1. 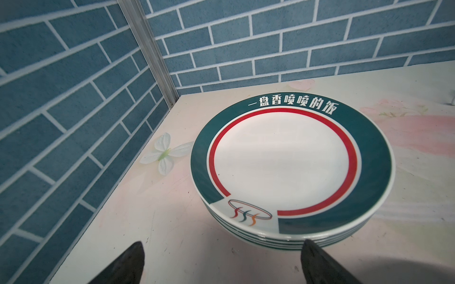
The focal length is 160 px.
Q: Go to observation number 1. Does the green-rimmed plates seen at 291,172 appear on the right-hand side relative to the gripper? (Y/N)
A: Y
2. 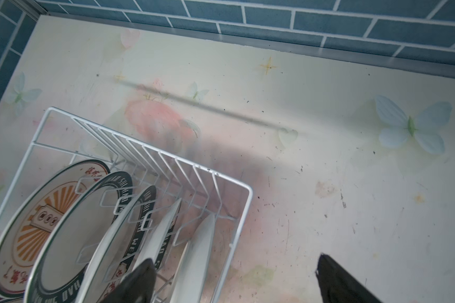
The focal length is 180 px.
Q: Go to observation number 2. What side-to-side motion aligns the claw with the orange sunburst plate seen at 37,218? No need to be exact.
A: Left 240 mm
